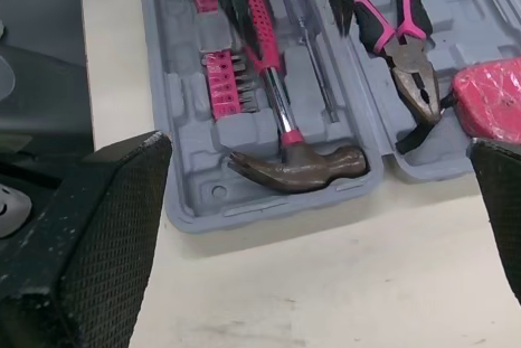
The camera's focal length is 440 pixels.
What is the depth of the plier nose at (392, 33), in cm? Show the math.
True size ≈ 4.8 cm
Edges: (363, 44), (429, 20)
Size in pixels = √((429 - 363)² + (44 - 20)²) = 70 px
Depth = focal length × true size / size in pixels = 440 × 4.8 / 70 = 30.2 cm
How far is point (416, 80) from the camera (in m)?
0.269
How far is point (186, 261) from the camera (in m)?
0.235
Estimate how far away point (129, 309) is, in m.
0.075
